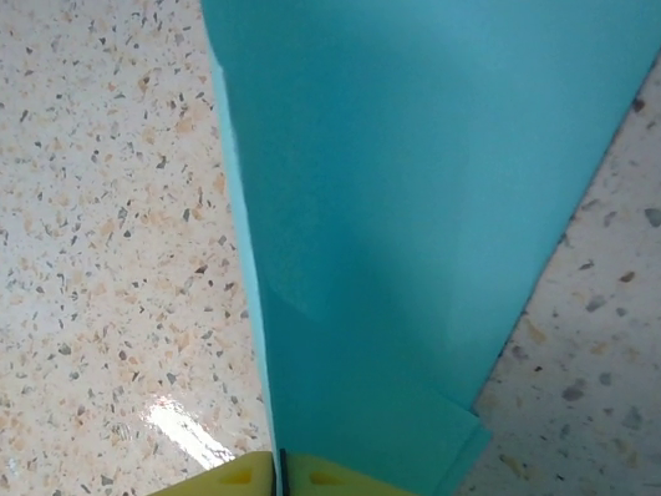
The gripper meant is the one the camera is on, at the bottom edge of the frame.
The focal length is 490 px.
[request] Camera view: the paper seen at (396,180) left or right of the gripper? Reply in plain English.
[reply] The paper seen at (396,180) is positioned to the gripper's right.
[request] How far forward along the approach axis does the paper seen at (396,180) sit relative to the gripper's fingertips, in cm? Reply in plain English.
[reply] To be level with the paper seen at (396,180), the gripper must still advance 3.7 cm.
